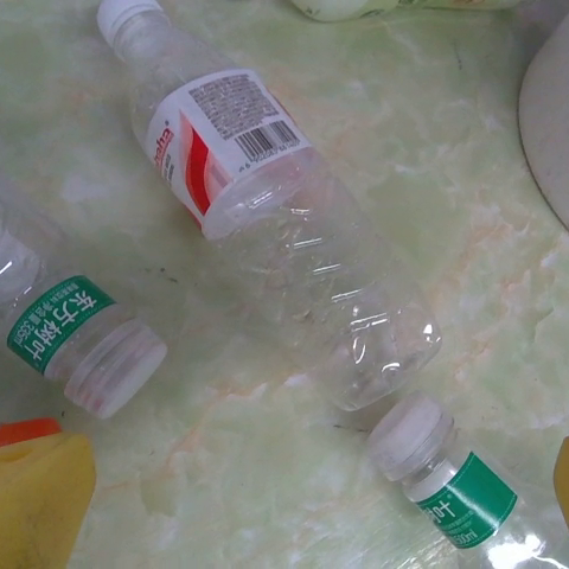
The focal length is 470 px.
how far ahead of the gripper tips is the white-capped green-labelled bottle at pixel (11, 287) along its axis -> ~8.3 cm
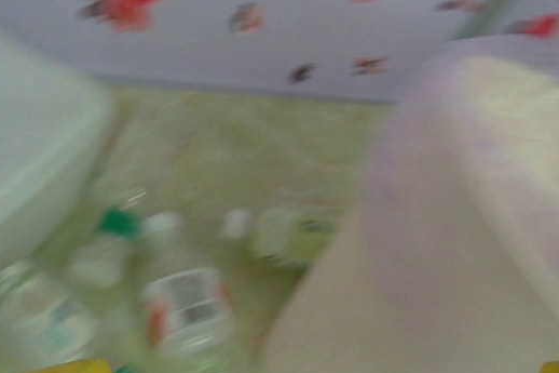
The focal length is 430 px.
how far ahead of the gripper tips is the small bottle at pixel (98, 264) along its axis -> ~20.8 cm
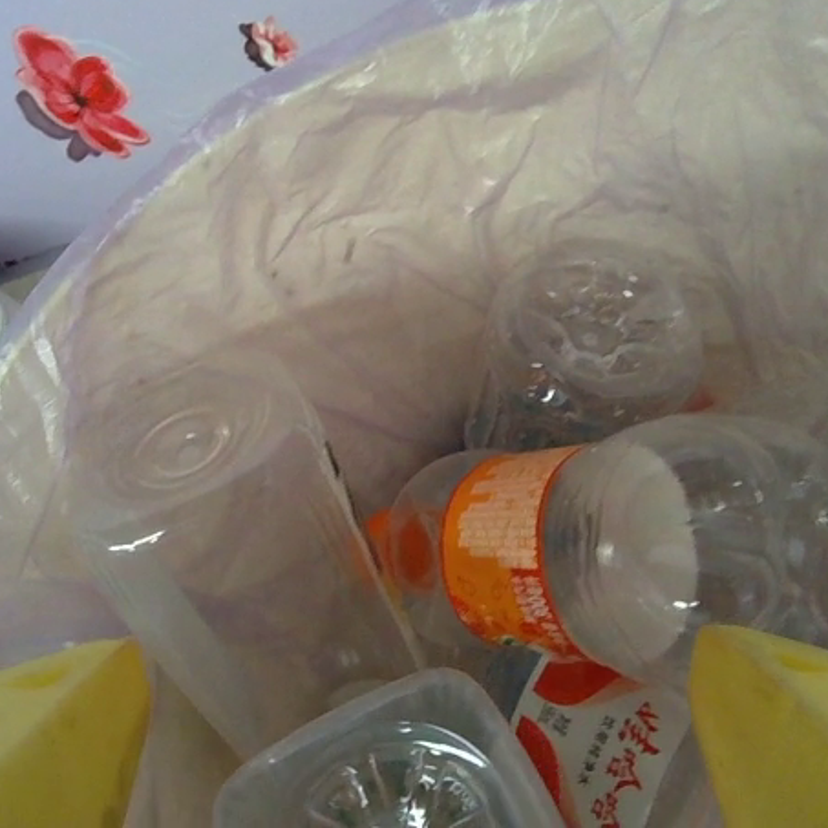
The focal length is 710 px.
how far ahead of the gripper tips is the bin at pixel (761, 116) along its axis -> ~10.3 cm
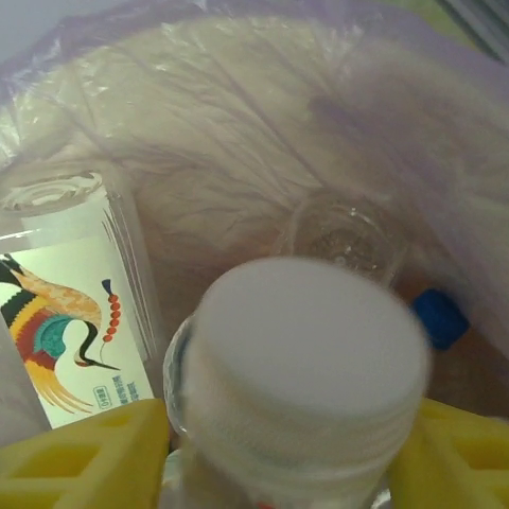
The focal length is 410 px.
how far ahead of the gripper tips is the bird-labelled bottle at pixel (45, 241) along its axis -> ~5.8 cm
